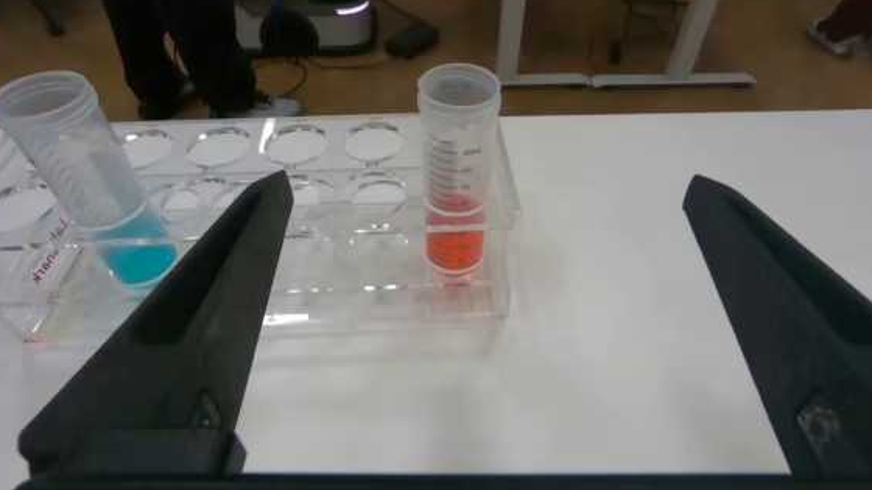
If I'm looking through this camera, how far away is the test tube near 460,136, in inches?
roughly 7.0 in
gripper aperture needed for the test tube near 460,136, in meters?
roughly 0.026 m
